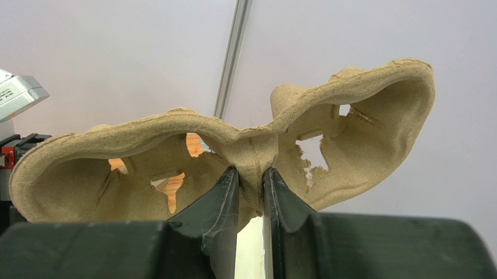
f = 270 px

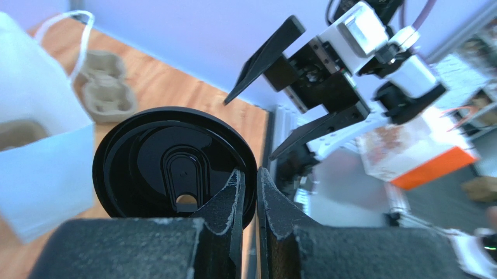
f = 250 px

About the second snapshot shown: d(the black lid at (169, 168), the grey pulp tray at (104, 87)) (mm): 548
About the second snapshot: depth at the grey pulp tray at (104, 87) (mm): 592
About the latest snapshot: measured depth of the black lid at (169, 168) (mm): 154
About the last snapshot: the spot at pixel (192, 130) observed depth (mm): 141
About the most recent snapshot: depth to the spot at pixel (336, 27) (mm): 256
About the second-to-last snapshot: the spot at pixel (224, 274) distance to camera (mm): 75
